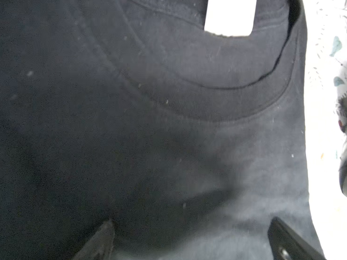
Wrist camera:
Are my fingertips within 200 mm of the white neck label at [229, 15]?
Yes
